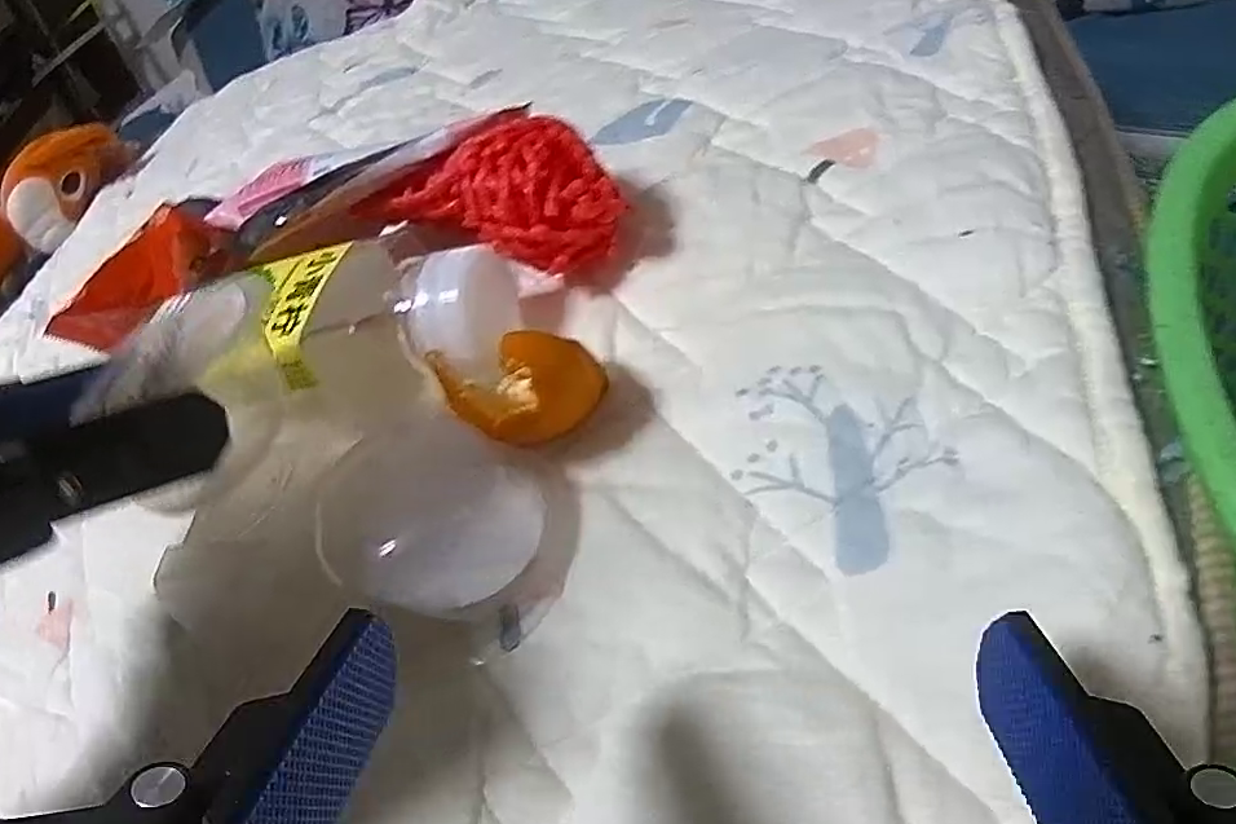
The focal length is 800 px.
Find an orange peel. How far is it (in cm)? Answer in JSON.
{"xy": [530, 383], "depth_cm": 18.7}
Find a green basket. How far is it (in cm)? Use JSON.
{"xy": [1197, 239], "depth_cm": 18.9}
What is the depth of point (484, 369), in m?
0.197
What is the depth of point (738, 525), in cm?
18.1
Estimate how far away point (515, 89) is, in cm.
39.8
